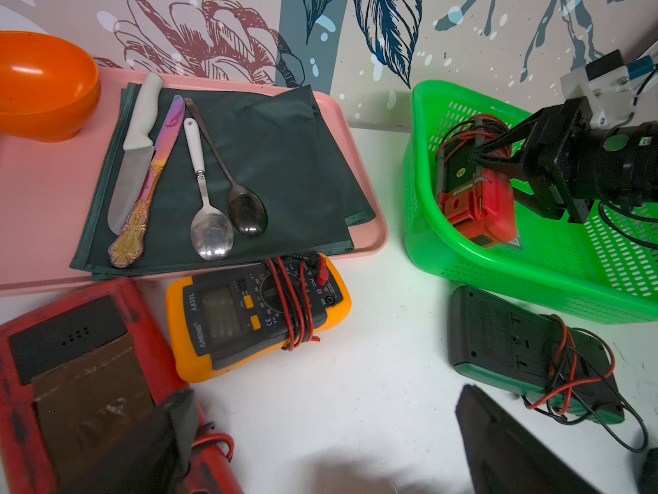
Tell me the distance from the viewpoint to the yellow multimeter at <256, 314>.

20.9 centimetres

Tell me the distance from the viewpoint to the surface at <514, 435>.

7.1 centimetres

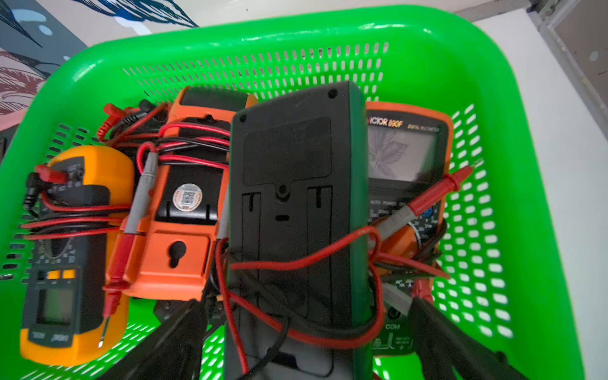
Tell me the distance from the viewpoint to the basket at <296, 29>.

16.3 centimetres

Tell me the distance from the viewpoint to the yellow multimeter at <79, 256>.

14.4 centimetres

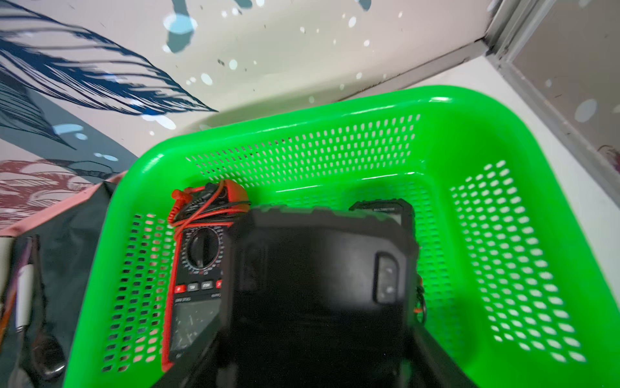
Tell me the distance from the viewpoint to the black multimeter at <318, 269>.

6.7 centimetres

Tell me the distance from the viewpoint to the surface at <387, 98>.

19.6 centimetres

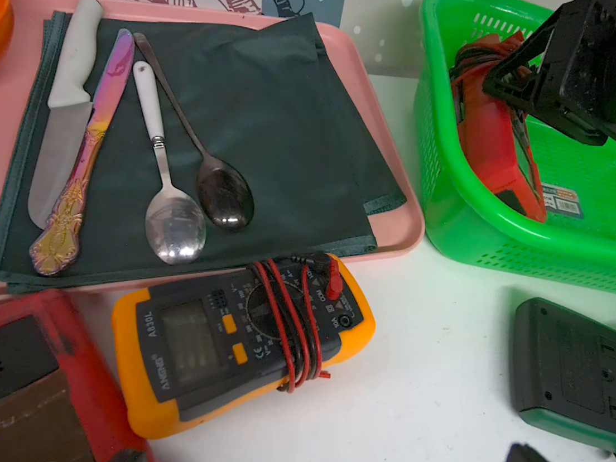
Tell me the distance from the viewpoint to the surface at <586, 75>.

20.5 centimetres

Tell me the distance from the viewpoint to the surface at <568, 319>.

26.9 centimetres

